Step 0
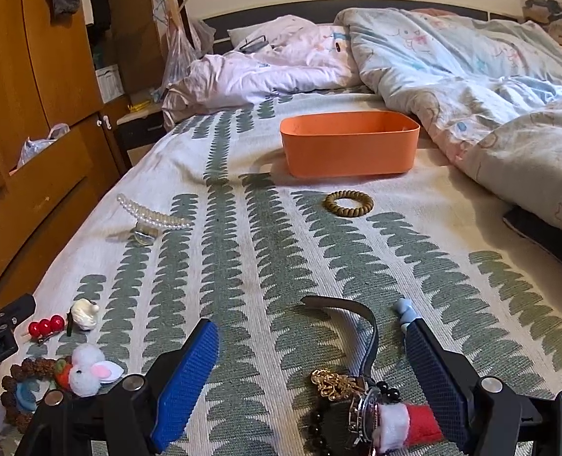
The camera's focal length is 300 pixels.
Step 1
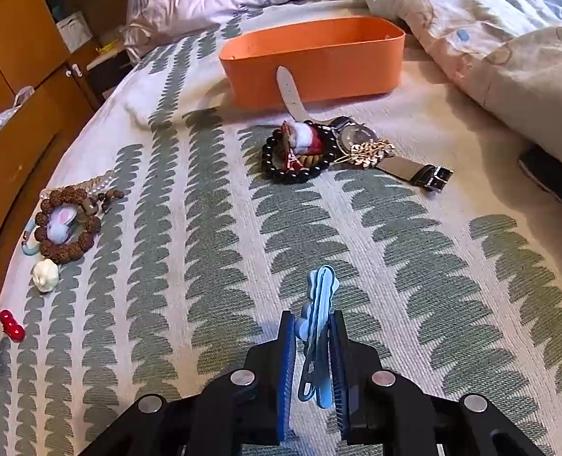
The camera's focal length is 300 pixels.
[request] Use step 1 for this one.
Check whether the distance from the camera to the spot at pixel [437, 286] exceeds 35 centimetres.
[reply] no
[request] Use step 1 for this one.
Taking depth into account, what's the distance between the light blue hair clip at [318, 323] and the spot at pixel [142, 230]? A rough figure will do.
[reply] approximately 21 centimetres
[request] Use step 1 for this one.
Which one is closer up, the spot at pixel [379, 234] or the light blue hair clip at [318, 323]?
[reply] the light blue hair clip at [318, 323]
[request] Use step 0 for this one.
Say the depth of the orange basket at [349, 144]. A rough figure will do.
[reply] approximately 37 centimetres
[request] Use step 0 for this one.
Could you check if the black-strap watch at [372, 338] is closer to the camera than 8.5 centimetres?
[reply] no
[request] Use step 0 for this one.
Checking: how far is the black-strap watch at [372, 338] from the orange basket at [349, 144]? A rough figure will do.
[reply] approximately 26 centimetres
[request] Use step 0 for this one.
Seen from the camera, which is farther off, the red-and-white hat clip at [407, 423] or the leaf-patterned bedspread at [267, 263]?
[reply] the leaf-patterned bedspread
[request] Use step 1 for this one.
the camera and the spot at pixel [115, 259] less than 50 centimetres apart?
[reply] yes
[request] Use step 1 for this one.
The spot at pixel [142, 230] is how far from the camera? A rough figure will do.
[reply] approximately 27 centimetres
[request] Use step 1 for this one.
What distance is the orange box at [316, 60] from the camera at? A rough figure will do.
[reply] approximately 26 centimetres
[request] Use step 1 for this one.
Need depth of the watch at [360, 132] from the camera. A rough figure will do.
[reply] approximately 24 centimetres
